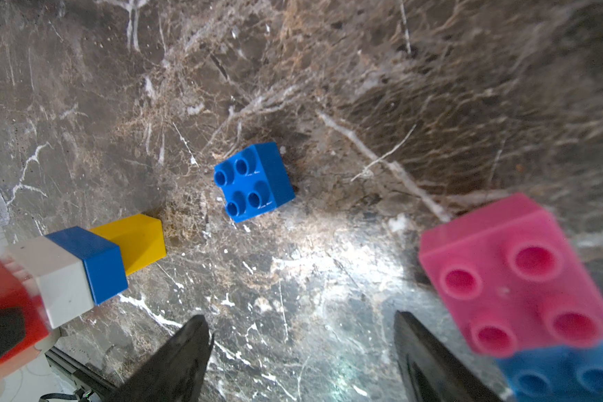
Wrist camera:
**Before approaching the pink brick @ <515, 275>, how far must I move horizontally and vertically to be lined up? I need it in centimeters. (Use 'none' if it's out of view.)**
5.4 right, 4.4 up

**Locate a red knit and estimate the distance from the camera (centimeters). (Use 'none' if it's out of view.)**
none

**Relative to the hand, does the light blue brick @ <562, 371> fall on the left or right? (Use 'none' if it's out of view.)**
right

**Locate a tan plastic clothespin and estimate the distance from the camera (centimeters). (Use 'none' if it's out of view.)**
none

